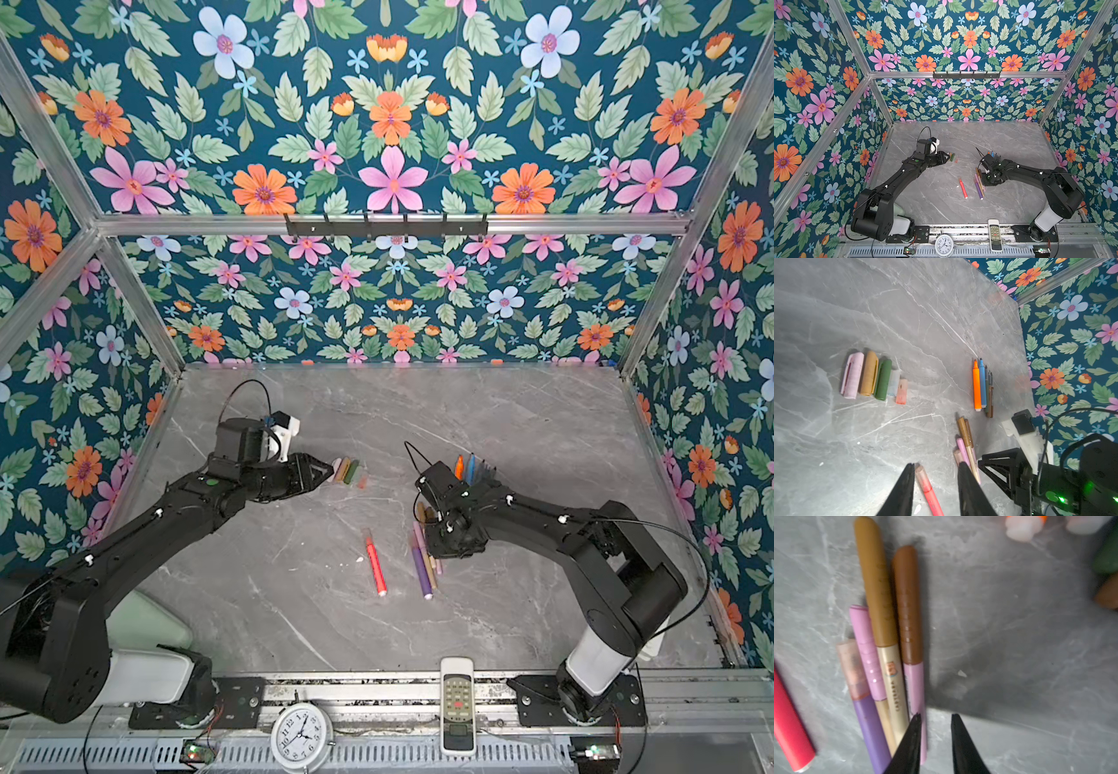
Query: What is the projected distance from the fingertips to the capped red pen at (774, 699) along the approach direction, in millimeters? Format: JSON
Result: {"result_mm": 23}
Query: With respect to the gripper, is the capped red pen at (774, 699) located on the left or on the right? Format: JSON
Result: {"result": "left"}
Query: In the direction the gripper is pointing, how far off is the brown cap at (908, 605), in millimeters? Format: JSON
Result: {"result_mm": 15}
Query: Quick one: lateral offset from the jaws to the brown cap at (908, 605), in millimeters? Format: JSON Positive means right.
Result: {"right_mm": -13}
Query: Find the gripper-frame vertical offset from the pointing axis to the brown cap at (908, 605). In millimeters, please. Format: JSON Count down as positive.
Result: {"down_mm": -66}
